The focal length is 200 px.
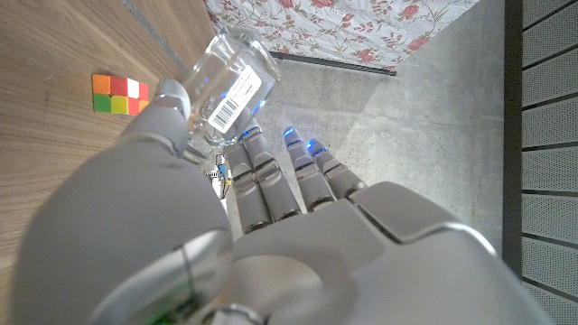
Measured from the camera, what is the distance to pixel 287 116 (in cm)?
102.8

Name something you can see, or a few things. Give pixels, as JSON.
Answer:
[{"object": "clear salt shaker", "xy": [228, 86]}]

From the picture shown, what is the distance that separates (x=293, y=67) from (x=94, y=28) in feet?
2.848

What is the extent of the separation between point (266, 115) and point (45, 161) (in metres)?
0.839

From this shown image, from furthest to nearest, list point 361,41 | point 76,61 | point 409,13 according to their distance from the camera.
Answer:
point 361,41, point 409,13, point 76,61

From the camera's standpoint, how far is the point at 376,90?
3.541 ft

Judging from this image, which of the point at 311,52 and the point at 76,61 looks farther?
the point at 311,52

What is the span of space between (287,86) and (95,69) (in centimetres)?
83.4

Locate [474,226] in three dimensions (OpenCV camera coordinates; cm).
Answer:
(102.9, 29.4, 109.5)

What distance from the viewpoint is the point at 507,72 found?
1.135 meters

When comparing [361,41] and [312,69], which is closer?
[361,41]

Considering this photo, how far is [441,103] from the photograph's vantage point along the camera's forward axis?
3.652ft

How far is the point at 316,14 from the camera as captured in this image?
0.695 m

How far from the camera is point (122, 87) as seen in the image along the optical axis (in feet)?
0.953

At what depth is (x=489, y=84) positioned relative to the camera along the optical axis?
113.7 centimetres

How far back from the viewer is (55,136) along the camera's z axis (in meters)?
0.246

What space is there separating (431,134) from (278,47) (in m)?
0.910

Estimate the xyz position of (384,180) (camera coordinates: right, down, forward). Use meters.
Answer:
(0.523, 0.063, 1.061)
